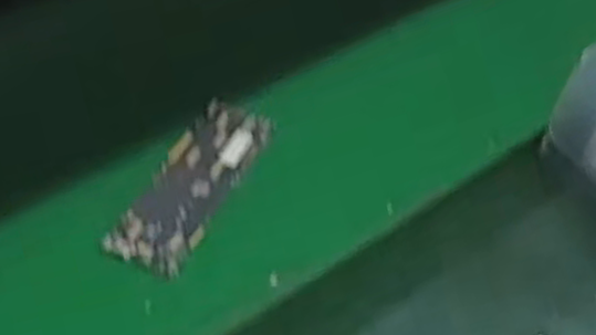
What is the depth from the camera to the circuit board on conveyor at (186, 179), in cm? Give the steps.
Edge pixels: (243, 109), (127, 263)
Actual size across the line of sight ~ 10.9 cm
Apparent size = sqrt((243 - 127)**2 + (263 - 109)**2) = 193 px
Focal length ~ 850 px
Distance from the camera = focal length * actual size / apparent size = 850 * 10.9 / 193 = 48.0 cm
